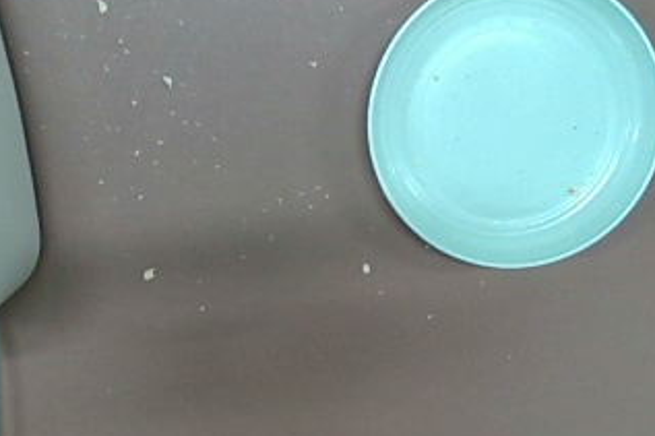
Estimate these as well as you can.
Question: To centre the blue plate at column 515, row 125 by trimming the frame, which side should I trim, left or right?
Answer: Left.

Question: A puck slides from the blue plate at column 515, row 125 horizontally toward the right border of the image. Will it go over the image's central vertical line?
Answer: No.

